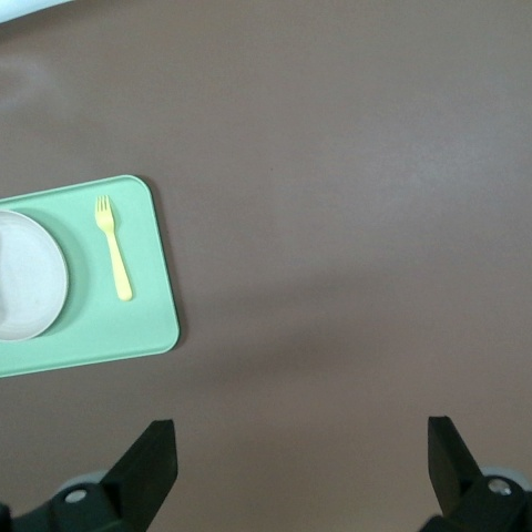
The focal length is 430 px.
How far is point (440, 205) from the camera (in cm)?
58.7
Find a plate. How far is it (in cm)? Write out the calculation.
Location: (23, 283)
Opposite edges: (21, 214), (21, 340)
Size in the image = 340 - 214 = 126 px
Actual size ≈ 19.2 cm
Depth = focal length · actual size / size in the image = 430 · 19.2 / 126 = 65.5 cm
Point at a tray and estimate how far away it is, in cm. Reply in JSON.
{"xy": [141, 334], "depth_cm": 64.5}
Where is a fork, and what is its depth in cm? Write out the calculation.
Location: (113, 249)
Opposite edges: (99, 196), (125, 300)
Size in the image = √((125 - 99)² + (300 - 196)²) = 107 px
Actual size ≈ 15.8 cm
Depth = focal length · actual size / size in the image = 430 · 15.8 / 107 = 63.5 cm
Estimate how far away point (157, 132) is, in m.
0.61
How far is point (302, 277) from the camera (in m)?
0.62
